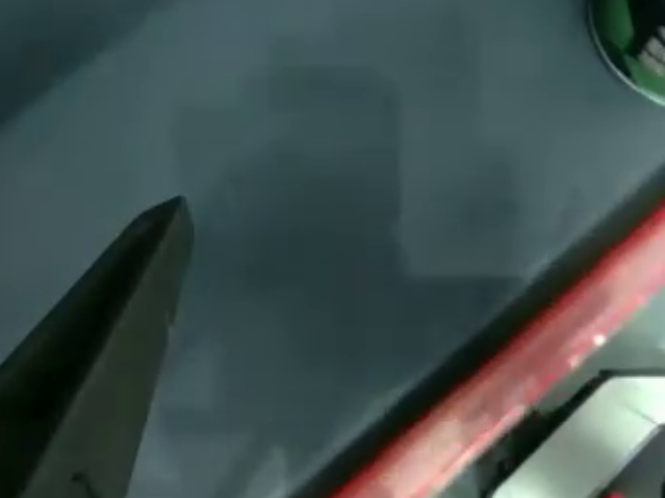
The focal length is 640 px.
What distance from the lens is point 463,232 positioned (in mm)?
168

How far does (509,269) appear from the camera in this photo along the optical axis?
167mm

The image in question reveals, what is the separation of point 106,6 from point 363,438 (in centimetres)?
14.8

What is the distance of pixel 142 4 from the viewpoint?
19.7cm

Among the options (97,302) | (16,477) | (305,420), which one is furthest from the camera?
(305,420)

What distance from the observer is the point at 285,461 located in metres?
0.163

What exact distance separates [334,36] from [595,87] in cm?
7.5

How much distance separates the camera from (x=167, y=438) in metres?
0.168

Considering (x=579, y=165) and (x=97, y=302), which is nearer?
(x=97, y=302)

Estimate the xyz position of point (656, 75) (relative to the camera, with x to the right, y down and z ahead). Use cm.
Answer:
(8.8, -4.7, 16.4)

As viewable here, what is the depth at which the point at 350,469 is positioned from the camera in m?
0.167

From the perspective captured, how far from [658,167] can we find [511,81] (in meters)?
0.048

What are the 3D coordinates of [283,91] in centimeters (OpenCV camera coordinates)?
(-1.3, -4.5, 18.4)

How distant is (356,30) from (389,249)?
6.6cm

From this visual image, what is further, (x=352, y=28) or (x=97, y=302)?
(x=352, y=28)

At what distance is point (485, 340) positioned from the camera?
0.553 ft

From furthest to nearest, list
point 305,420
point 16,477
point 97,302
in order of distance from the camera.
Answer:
point 305,420 → point 97,302 → point 16,477

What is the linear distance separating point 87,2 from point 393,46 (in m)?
0.094

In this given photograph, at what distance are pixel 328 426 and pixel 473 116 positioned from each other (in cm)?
9.2

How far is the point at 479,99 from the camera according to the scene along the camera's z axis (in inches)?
6.84

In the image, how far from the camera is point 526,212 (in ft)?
0.550

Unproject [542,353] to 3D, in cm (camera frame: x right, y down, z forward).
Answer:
(5.6, 2.8, 16.5)

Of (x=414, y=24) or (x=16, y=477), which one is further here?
(x=414, y=24)
